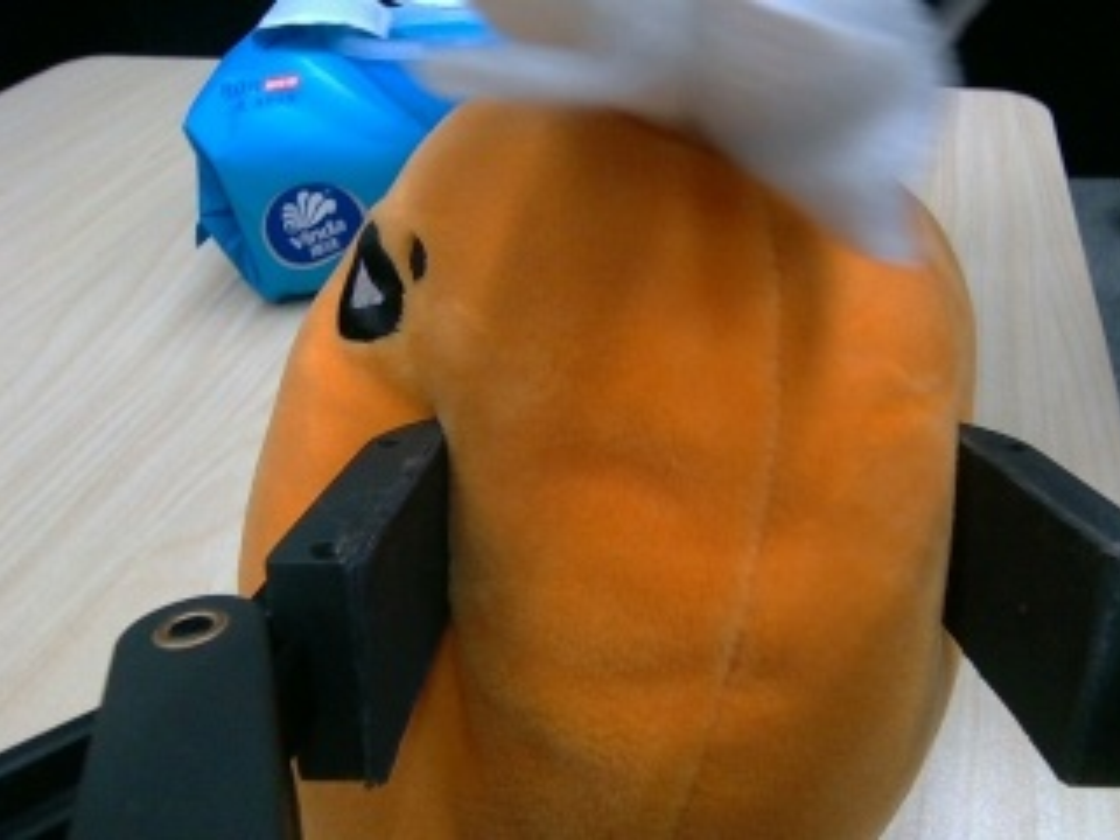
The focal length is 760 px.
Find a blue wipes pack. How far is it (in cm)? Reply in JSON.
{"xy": [309, 117], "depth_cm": 24.5}
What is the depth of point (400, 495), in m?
0.074
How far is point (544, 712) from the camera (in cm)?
7.9
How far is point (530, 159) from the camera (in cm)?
8.5
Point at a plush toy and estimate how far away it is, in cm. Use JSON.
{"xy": [645, 288], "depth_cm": 8.2}
